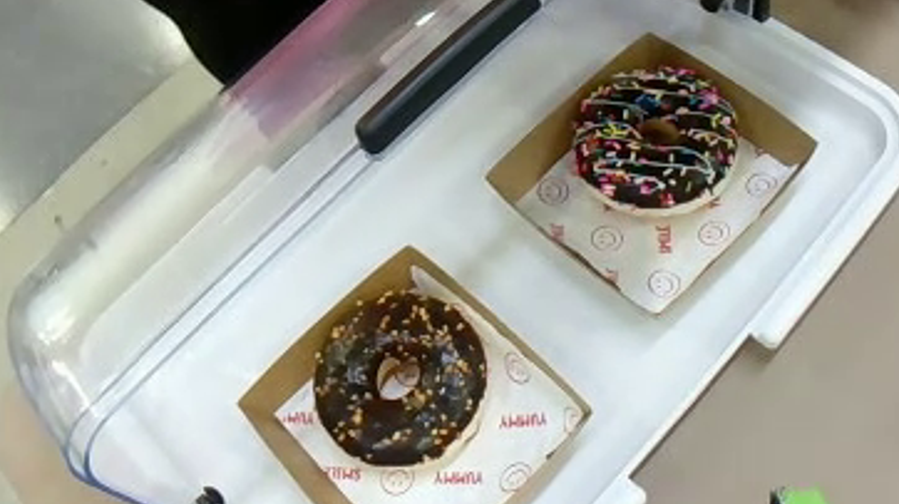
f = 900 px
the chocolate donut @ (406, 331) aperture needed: 91 millimeters
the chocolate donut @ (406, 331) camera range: 467 millimeters
